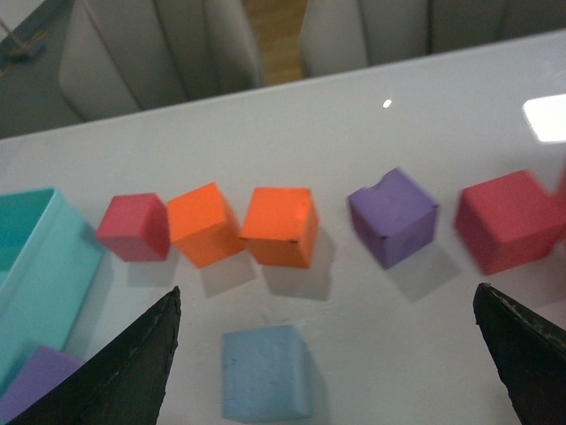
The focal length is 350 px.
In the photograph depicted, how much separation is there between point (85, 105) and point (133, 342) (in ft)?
2.984

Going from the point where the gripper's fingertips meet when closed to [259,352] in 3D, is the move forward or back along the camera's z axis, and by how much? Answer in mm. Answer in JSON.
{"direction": "forward", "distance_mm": 174}

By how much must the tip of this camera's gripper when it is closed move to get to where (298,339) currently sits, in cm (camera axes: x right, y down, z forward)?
(0.4, 7.8, 18.9)

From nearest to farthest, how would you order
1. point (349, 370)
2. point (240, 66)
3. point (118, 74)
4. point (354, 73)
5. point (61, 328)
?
point (349, 370)
point (61, 328)
point (354, 73)
point (240, 66)
point (118, 74)

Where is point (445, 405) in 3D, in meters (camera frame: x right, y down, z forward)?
(0.129, 0.150, 0.277)

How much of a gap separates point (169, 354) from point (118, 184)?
518 millimetres

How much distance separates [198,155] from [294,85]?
0.191m

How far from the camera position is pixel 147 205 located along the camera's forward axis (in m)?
0.406

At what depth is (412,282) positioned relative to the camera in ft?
1.121

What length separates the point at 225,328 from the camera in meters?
0.363

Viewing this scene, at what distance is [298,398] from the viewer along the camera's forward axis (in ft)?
0.839

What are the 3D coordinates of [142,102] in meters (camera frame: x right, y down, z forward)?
(-0.346, -0.281, 0.861)

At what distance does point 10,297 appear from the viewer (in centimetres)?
33.7

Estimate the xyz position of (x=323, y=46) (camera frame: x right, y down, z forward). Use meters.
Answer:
(0.070, -0.301, 0.619)

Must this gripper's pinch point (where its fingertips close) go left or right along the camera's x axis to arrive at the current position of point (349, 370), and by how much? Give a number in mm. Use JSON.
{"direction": "right", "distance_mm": 51}

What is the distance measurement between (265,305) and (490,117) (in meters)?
0.352

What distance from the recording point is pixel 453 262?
1.121 ft

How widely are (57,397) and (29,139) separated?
834 millimetres

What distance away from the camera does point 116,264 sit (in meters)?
0.453

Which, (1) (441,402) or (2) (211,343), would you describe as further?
(2) (211,343)

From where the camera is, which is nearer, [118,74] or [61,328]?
[61,328]

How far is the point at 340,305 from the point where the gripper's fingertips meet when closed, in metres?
0.259

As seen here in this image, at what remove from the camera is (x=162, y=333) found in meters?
0.086

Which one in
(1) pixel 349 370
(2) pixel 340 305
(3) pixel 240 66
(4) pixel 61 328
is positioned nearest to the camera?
(1) pixel 349 370

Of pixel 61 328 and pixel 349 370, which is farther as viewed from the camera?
pixel 61 328

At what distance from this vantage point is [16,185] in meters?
0.631

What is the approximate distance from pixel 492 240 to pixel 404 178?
0.092 m
